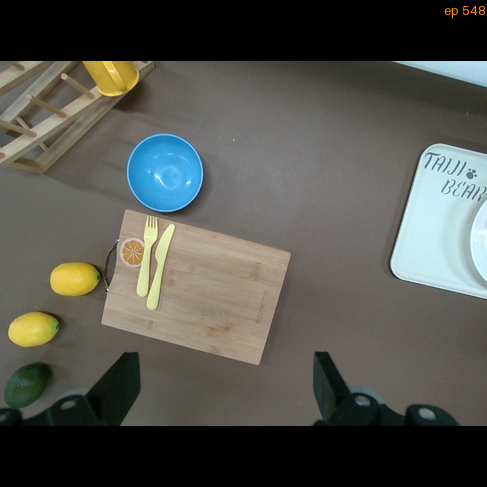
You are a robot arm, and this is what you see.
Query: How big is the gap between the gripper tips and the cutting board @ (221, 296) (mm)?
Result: 418 mm.
